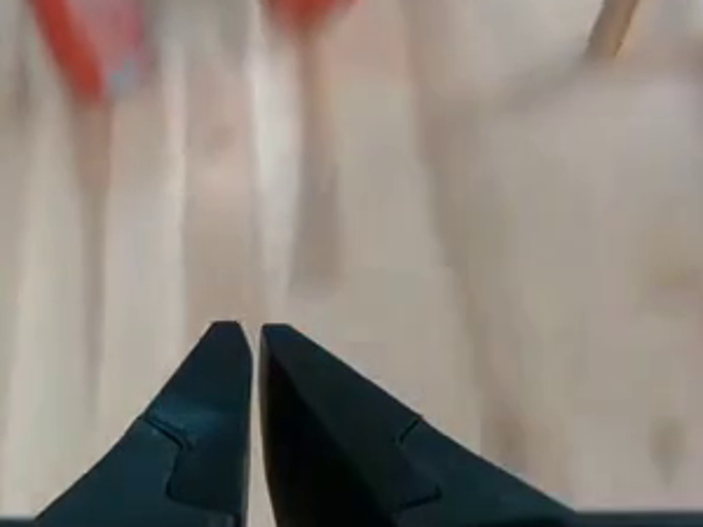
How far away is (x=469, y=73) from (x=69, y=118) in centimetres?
23.8

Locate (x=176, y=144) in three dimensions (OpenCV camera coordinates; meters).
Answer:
(-0.102, -0.070, 0.432)

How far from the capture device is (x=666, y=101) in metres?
0.45

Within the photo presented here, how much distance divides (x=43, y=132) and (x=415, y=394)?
10.36 inches

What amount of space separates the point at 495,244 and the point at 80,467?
0.764 ft

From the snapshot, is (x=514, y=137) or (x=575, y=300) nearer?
(x=575, y=300)

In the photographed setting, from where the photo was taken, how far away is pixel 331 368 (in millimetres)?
90

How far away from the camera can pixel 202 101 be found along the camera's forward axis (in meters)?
0.45

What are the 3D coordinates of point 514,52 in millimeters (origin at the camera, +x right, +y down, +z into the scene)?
(91, -122, 463)

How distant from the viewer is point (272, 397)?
3.61 inches

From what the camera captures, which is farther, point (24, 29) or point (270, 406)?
point (24, 29)

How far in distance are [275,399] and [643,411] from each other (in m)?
0.32

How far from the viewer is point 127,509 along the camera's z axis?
2.25 inches

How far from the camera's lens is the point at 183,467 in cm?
6.5

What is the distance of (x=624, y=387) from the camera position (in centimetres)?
37.6

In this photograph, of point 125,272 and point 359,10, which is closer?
point 125,272

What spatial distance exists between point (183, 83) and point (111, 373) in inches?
7.33

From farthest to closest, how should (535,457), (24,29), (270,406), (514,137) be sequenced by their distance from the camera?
(24,29)
(514,137)
(535,457)
(270,406)

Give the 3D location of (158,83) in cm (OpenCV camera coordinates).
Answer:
(-11.8, -11.1, 45.2)

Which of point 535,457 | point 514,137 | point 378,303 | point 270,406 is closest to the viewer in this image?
point 270,406

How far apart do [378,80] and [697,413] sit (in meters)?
0.23

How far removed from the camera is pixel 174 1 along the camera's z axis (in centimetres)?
48.3

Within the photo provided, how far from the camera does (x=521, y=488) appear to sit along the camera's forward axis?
0.07 m
